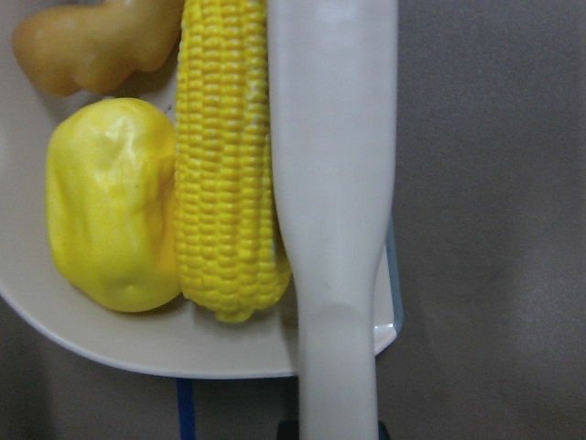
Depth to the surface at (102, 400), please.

Around 24.7 cm.

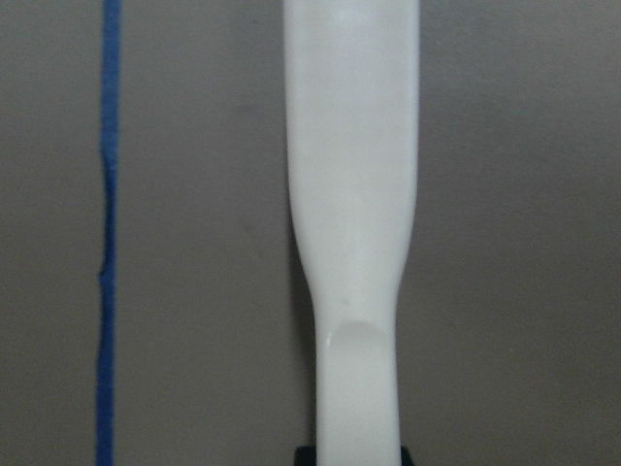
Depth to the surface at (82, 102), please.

Around 23.9 cm.

